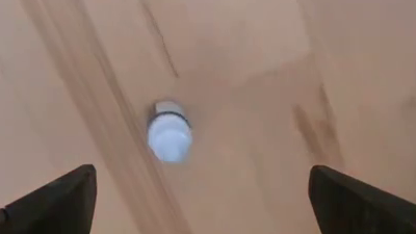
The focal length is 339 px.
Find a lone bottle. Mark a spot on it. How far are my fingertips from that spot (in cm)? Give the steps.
Where the fingertips would meet: at (212, 182), depth ≈ 10.9 cm
Lone bottle: at (169, 132), depth ≈ 14.9 cm
Forward = object depth − fingertip depth = 14.9 − 10.9 = 4.0 cm
Right of the fingertips ≈ -1.5 cm
Down from the fingertips ≈ -1.5 cm
Distance = √(forward² + right² + down²) = √(4.0² + (-1.5)² + (-1.5)²) = 4.5 cm
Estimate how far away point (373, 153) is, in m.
0.19
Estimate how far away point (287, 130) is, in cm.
17.9
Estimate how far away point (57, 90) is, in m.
0.16
